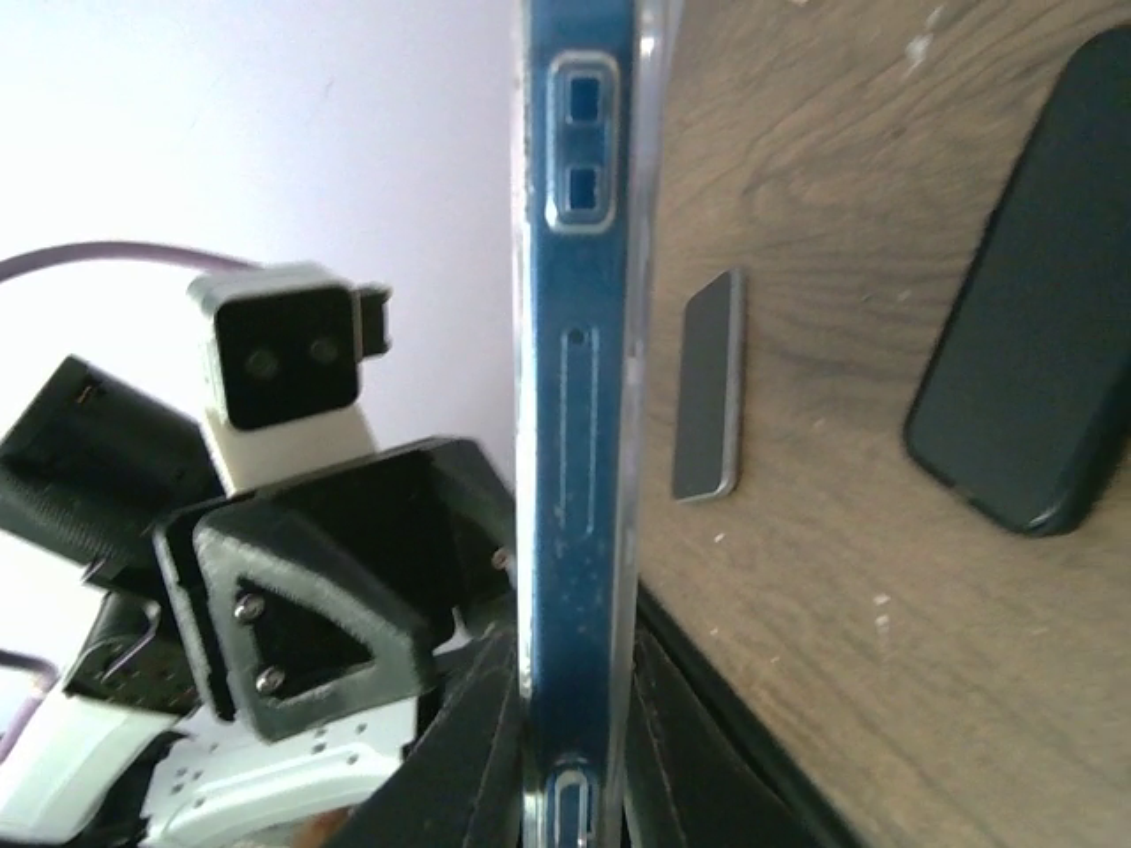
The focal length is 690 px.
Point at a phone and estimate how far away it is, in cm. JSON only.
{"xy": [709, 414], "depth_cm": 43.2}
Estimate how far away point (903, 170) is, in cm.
30.6
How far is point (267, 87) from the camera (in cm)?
61.2
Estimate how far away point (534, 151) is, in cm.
5.5
